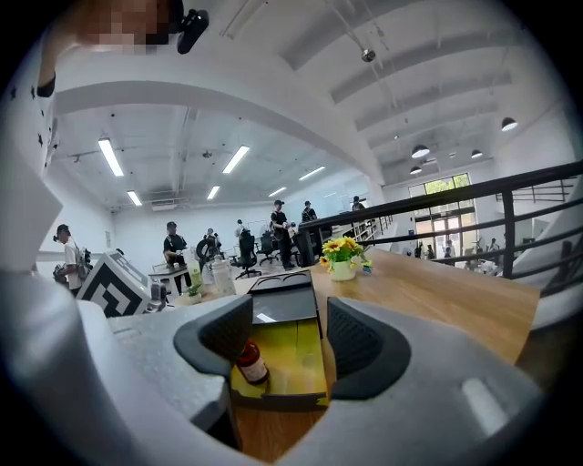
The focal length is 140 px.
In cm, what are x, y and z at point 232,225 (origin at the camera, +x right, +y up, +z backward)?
(-250.9, 26.1, -588.4)

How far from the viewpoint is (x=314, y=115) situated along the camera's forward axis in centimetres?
170.4

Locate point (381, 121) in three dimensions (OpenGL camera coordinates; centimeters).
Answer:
(254.7, 305.2, -283.6)

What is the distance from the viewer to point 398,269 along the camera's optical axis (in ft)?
1.440

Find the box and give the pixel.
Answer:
(289, 362)

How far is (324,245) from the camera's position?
531mm

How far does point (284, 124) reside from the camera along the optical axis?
1330 millimetres

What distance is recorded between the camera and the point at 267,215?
6.868 meters

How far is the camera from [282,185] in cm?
626.2

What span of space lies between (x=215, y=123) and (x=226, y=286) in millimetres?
3448

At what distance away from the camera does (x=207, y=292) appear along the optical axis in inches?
24.51

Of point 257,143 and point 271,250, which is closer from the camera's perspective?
point 257,143

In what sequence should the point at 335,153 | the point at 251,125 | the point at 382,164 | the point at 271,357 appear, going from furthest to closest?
the point at 382,164 → the point at 251,125 → the point at 335,153 → the point at 271,357

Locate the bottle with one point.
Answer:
[253,362]

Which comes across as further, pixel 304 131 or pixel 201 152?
pixel 201 152

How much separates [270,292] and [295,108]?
1962mm

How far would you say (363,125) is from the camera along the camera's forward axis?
10.364 ft

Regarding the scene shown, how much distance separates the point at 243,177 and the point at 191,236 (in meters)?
3.185

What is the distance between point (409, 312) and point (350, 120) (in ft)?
15.119
